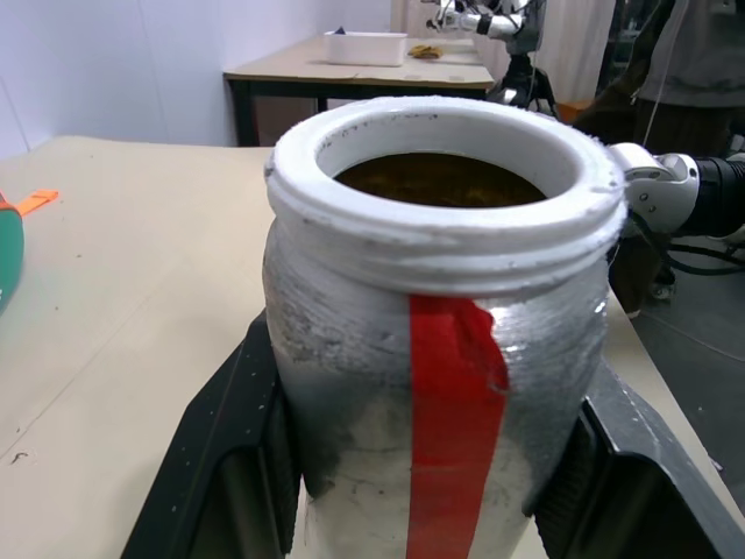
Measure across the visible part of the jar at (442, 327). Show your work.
Actual size: about 4.4 cm
Edge pixels: (269, 327), (604, 327)
Apparent size = 604 - 269 = 335 px
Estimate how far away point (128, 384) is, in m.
0.29
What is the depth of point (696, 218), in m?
0.32
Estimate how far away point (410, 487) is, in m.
0.06
